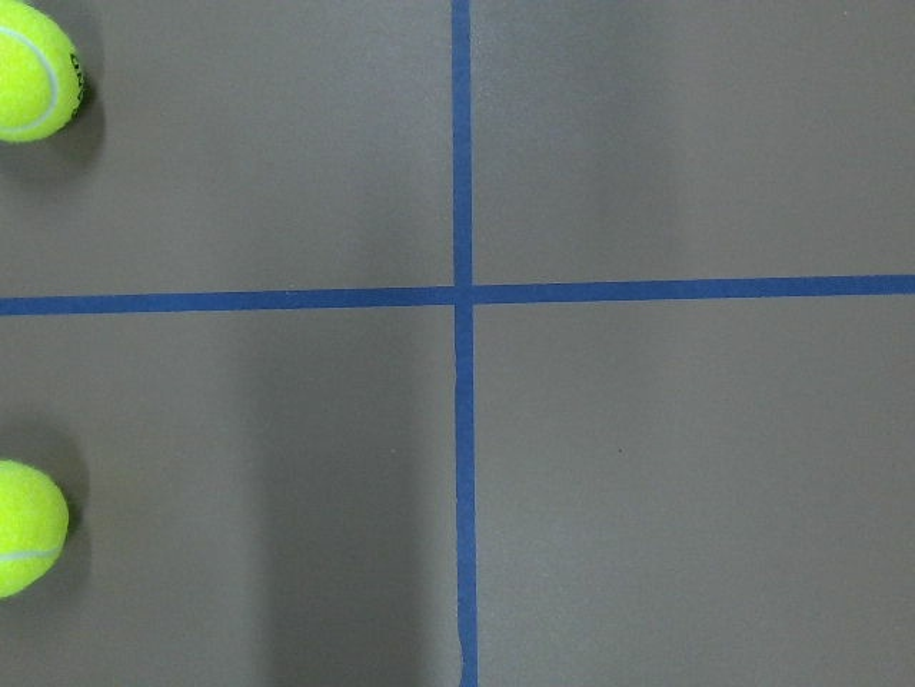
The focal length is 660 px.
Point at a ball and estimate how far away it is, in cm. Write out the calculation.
Pixel: (33, 504)
Edge pixels: (34, 468), (34, 581)
Apparent size = 581 - 468 = 113 px
Physical size ≈ 5.6 cm
Distance = focal length * physical size / apparent size = 660 * 5.6 / 113 = 32.7 cm
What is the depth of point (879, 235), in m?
0.344
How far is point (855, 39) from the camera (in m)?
0.347
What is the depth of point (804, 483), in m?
0.343
